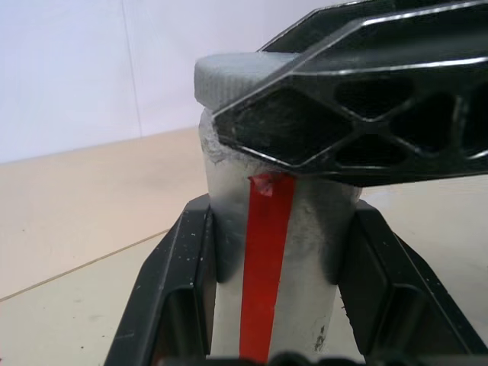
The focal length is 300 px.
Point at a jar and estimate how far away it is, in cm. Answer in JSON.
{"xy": [266, 259], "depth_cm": 7.4}
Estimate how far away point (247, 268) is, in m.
0.076
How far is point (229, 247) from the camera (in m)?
0.078
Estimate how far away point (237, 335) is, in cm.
8.9
